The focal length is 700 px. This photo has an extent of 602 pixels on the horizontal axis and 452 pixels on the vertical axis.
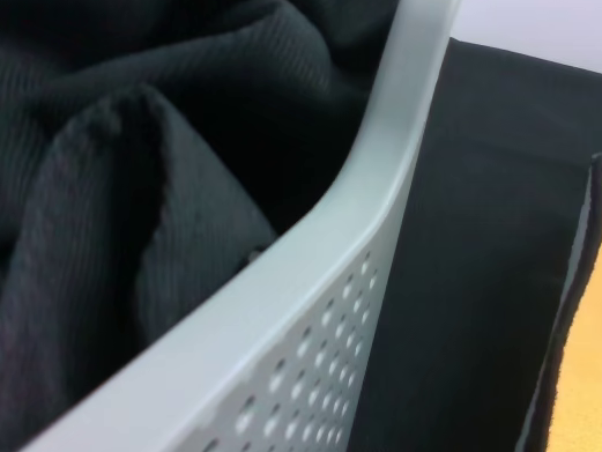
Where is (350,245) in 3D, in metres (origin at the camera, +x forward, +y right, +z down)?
(0.104, 0.007, 0.003)

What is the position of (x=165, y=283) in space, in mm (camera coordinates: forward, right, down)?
(85, -16, 7)

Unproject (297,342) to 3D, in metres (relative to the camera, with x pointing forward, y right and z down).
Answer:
(0.123, -0.001, 0.020)

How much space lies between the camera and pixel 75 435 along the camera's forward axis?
67 millimetres

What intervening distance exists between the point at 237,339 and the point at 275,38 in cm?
5.5

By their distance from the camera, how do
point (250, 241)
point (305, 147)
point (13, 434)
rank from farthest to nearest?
point (305, 147)
point (250, 241)
point (13, 434)

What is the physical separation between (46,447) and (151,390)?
0.01 metres

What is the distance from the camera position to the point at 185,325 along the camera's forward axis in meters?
0.08

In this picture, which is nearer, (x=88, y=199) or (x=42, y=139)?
(x=88, y=199)

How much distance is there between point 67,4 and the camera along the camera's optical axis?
12.7cm

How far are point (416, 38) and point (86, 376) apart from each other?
0.235ft

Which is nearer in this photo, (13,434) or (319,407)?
(13,434)

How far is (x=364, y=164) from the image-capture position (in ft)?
0.38

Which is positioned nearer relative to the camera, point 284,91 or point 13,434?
point 13,434

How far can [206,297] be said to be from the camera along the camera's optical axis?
0.301 ft

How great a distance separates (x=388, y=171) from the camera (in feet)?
0.37

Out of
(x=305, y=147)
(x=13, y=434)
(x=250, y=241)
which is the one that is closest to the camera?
(x=13, y=434)

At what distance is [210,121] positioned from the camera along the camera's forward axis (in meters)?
0.12

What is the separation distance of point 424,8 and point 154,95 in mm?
48

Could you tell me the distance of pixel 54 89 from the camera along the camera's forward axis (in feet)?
0.40

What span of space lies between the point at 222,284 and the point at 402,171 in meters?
0.04

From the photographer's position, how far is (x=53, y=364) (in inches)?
3.43

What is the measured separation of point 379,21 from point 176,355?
3.99 inches
